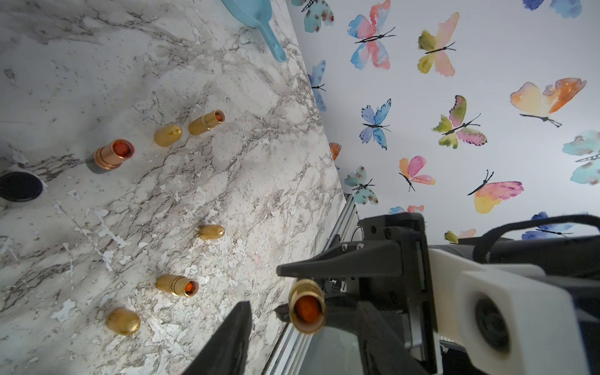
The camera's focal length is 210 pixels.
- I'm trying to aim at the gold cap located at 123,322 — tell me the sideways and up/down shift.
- left: 6.4 in; down: 3.9 in
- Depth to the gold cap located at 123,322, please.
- about 7.5 in
